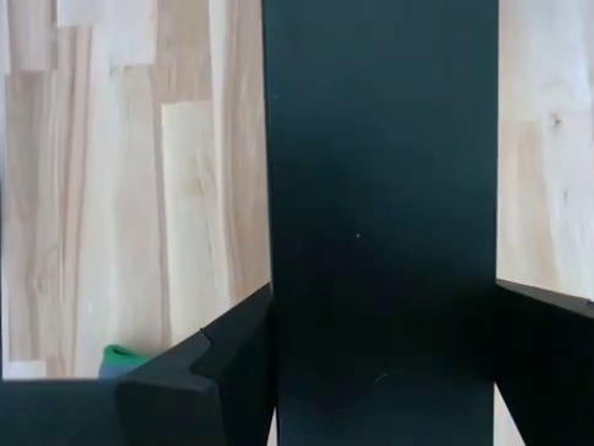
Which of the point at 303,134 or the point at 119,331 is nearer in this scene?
the point at 303,134

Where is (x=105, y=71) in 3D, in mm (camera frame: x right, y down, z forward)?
(-161, -129, 356)

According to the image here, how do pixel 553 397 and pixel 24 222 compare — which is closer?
pixel 553 397

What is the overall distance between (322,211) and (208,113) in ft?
0.94

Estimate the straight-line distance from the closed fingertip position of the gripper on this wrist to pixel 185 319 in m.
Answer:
0.26

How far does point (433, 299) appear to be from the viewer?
83 millimetres

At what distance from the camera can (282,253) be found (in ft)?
0.27

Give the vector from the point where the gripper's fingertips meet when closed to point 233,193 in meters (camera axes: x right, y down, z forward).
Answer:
(-0.072, -0.043, 0.228)

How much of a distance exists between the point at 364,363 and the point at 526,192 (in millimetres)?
285

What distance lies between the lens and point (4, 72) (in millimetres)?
367

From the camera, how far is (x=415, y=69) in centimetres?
7.9

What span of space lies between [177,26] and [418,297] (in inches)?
13.74

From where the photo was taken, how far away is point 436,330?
8.4 cm

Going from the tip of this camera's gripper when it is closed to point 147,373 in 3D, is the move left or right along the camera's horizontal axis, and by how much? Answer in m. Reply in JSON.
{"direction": "left", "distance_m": 0.043}

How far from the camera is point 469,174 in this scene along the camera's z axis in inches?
3.19

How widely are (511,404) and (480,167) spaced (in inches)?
1.94

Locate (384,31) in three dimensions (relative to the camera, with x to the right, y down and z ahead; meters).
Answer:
(0.018, -0.038, 0.079)

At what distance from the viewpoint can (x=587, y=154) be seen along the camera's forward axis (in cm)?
30.1

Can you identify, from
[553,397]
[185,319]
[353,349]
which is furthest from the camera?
[185,319]

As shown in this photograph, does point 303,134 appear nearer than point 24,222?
Yes

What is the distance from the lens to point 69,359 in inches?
13.46

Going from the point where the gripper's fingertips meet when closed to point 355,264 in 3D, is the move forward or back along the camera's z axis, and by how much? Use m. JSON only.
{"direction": "back", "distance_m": 0.025}

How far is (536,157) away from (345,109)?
11.52 inches

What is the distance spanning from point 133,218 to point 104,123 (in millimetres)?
85

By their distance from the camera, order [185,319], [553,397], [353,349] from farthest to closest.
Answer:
1. [185,319]
2. [353,349]
3. [553,397]

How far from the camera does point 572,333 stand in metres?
0.06

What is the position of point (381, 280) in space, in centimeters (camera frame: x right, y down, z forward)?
(1.8, 1.2, 8.3)
